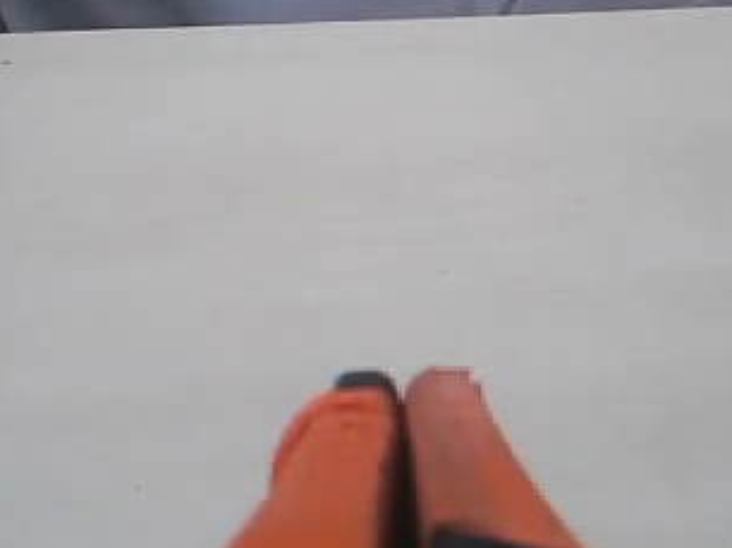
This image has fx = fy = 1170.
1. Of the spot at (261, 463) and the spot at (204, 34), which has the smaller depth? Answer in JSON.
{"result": "spot at (261, 463)"}
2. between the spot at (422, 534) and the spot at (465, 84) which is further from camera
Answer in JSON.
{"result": "spot at (465, 84)"}
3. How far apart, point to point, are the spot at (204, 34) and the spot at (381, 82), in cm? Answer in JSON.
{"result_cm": 12.4}
